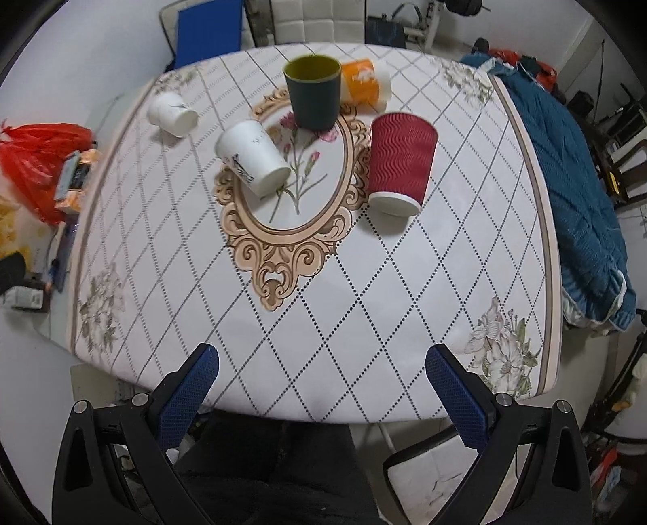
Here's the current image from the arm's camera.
1. Compute the depth of the point at (440, 315) in camera coordinates. Answer in a sentence.
I'd estimate 10.8 in.
2. Need depth of the point at (336, 242) from the camera. Answer in a sentence.
The depth is 11.6 in.
3. How much farther away does the point at (214, 103) sit than the point at (373, 279)? Tell me briefly.
Close to 2.4 in.
4. From the camera's point of view, is the point at (474, 116) more than 10 in away? Return a boolean.
True
